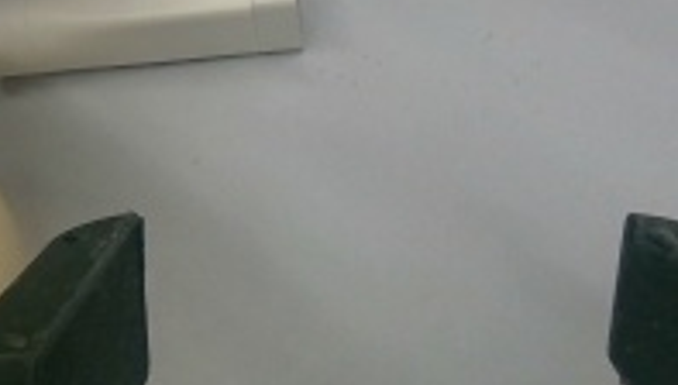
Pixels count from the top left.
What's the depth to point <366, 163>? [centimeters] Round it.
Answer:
around 18 centimeters
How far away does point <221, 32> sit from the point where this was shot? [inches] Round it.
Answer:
around 8 inches
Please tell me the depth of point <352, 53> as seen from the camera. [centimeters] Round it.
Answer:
around 20 centimeters
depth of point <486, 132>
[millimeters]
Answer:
around 185 millimeters
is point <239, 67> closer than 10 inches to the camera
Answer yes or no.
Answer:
yes
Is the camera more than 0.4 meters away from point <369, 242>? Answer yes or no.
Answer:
no
